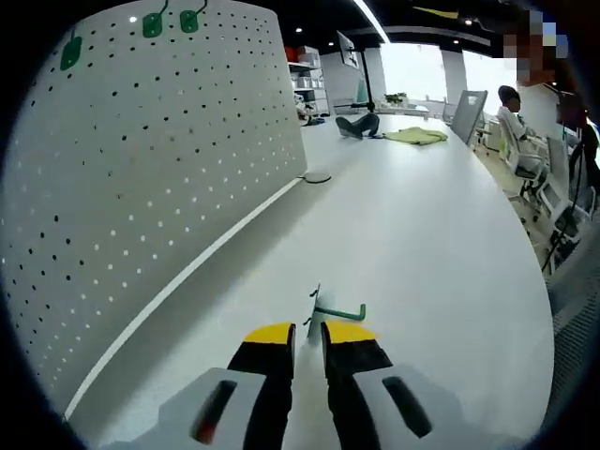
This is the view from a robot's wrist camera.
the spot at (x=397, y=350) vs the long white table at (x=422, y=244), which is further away the long white table at (x=422, y=244)
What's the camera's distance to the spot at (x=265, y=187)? 30.9 centimetres
